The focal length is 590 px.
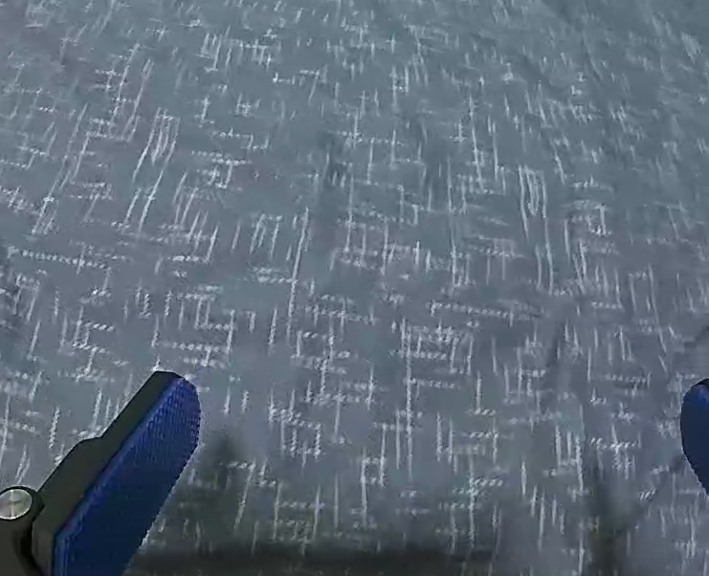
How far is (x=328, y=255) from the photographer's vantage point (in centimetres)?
18.4

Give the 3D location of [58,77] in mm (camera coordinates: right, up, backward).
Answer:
(-117, 75, -197)

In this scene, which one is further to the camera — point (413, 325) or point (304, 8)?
point (304, 8)

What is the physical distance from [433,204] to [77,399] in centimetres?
13.1

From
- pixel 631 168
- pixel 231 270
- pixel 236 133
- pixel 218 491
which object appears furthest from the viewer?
pixel 631 168

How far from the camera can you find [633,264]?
20.2 centimetres

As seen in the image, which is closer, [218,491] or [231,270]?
[218,491]

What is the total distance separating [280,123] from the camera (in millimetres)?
204

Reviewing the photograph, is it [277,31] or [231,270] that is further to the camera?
[277,31]

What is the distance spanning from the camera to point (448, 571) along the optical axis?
14.9cm

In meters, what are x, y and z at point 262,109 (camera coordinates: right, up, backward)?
(-0.035, 0.064, -0.207)

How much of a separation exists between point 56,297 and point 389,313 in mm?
102

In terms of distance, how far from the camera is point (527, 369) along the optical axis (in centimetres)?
17.8

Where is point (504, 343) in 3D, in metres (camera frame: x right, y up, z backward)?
(0.047, -0.018, -0.181)

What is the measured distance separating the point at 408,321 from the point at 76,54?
0.164 metres

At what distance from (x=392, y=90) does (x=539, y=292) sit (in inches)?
3.83

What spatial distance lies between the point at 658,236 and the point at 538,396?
0.299ft

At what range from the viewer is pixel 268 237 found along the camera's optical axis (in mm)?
183

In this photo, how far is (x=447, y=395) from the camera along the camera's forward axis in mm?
171

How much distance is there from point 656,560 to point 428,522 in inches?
3.02

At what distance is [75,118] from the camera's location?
18.9 centimetres

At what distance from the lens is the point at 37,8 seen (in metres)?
0.212

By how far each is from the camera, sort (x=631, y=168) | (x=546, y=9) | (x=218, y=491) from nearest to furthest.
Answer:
(x=218, y=491)
(x=631, y=168)
(x=546, y=9)
